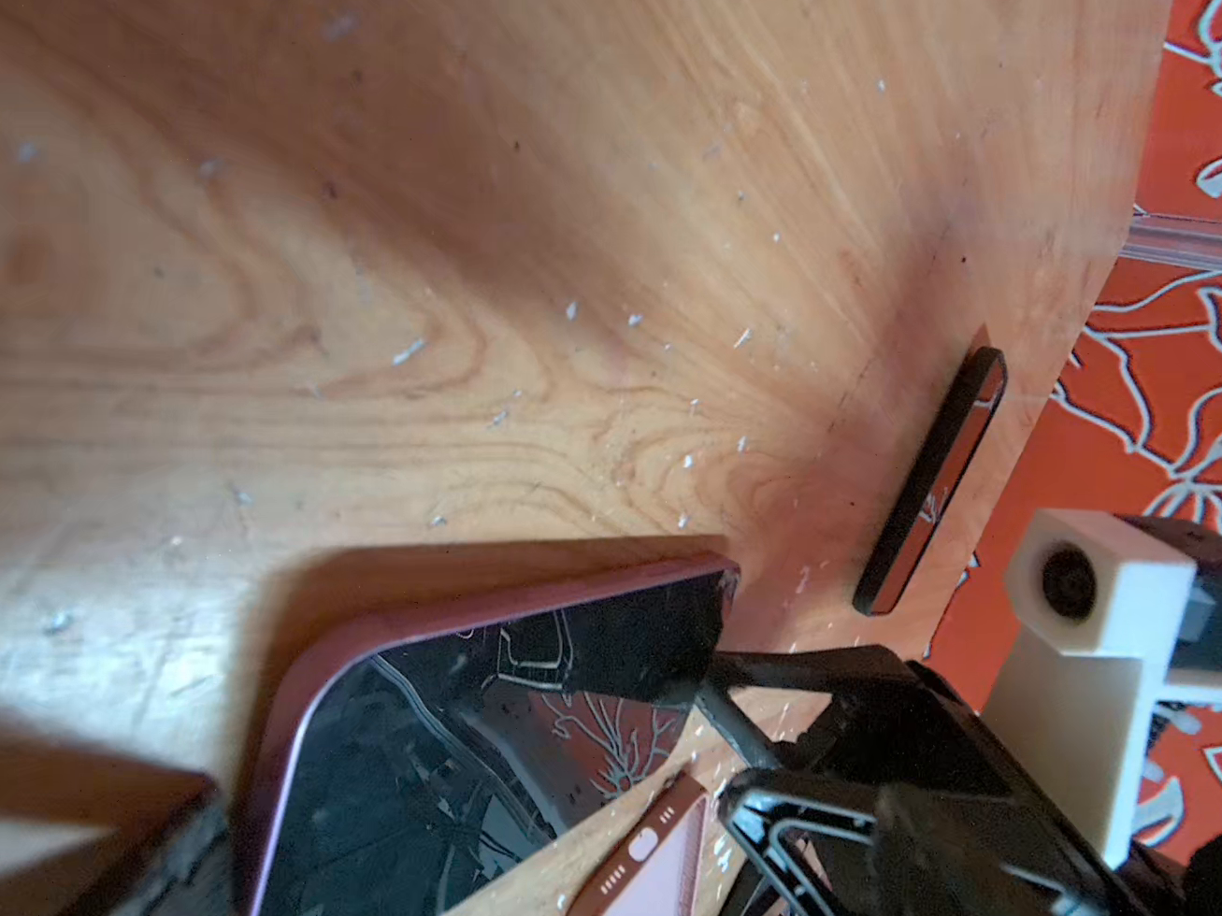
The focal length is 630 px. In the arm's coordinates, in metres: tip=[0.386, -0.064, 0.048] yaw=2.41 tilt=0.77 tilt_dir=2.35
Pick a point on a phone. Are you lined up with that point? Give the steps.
Phone: pixel (462, 724)
Spot straight below the gripper: (431, 717)
Gap right in the image: about 0.007 m
Gap up in the image: about -0.007 m
Image right, in the arm's axes = (cos(yaw), sin(yaw)) = (cos(2.41), sin(2.41)) = (-0.744, 0.668)
Image up, in the arm's axes = (-sin(yaw), cos(yaw)) = (-0.668, -0.744)
Move = gap right * image right + gap up * image up = 0.007 * (-0.744, 0.668) + (-0.007) * (-0.668, -0.744) = (-0.001, 0.010) m
New position = tip + move = (0.386, -0.064) + (-0.001, 0.010) = (0.385, -0.054) m
Length of the move = sqrt((-0.001)^2 + 0.010^2) = 0.010 m
Lined up (within 0.02 m)? 0.010 < 0.02, so yes
